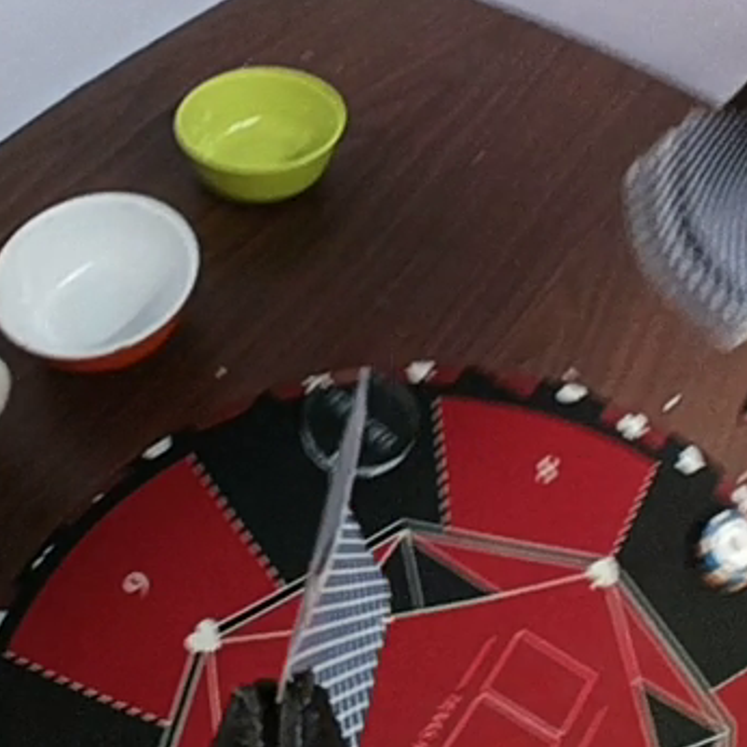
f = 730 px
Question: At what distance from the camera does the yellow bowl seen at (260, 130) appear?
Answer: 0.514 m

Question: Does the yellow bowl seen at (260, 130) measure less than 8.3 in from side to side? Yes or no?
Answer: yes

